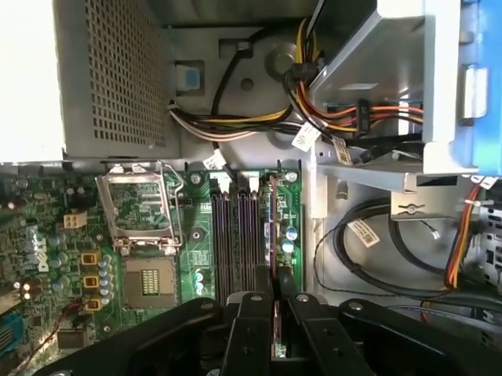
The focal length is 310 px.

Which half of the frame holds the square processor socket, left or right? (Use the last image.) Left
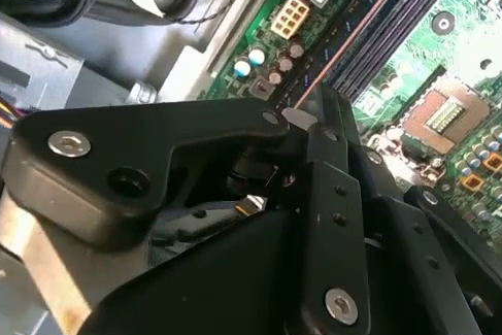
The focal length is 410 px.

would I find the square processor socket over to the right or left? Right
